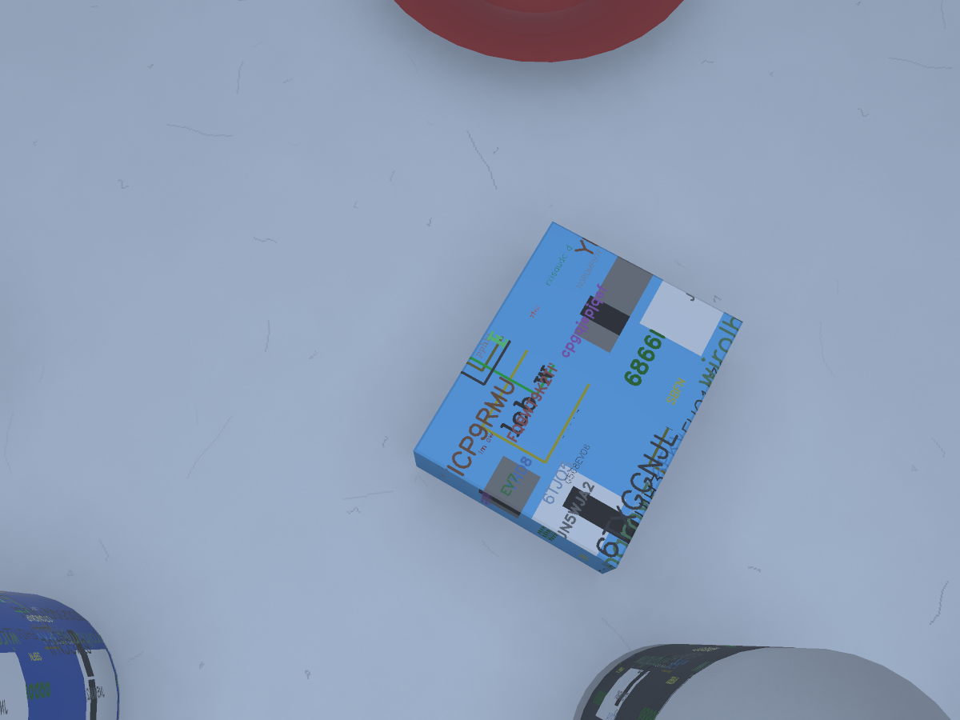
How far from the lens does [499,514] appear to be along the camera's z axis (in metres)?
0.301

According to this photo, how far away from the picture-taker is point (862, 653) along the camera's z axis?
293 millimetres

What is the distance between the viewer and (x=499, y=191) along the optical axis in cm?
33.9

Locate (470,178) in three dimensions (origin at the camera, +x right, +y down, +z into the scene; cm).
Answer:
(-0.4, -6.9, 34.0)

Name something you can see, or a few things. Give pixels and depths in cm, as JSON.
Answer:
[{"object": "box", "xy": [578, 398], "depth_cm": 28.6}]

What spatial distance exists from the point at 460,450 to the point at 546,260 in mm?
71

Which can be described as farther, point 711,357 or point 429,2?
point 429,2

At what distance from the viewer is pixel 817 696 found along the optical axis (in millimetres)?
161

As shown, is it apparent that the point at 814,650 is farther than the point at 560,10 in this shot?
No

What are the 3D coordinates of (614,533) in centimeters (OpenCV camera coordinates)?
(4.1, 5.3, 27.3)

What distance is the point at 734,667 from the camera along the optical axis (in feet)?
0.573

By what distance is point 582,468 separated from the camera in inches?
10.98

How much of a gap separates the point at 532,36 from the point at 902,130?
0.150 meters

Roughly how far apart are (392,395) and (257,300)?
0.061 meters

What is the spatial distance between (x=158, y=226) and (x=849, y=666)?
0.270 meters

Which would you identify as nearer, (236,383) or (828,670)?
(828,670)

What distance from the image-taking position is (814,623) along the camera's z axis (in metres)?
0.295

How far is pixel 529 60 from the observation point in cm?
33.8
